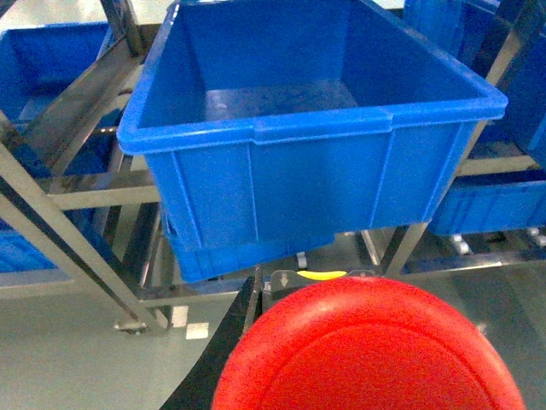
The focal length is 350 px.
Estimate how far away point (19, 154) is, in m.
0.483
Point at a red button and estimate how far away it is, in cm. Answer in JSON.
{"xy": [367, 350], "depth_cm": 6.3}
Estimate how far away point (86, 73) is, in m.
0.777
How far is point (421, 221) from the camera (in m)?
0.429
